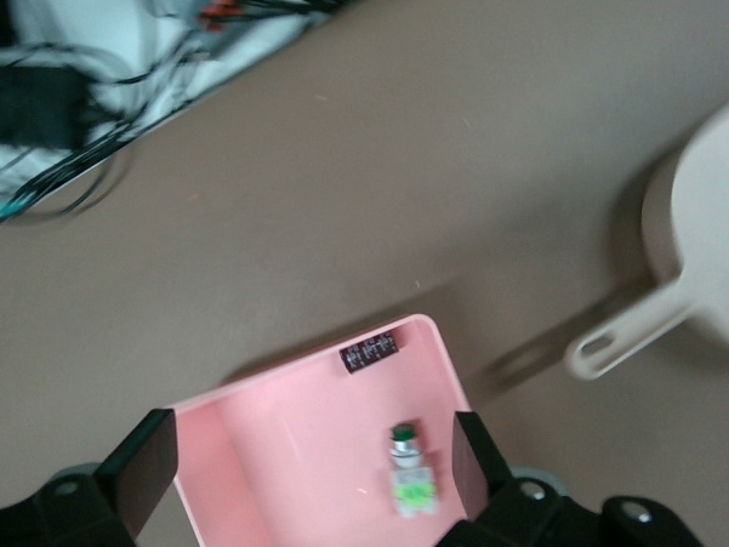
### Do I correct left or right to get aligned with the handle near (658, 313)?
right

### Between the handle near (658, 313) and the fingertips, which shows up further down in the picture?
the fingertips

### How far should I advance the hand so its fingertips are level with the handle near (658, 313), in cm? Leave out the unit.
24.3

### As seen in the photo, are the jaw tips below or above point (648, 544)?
above

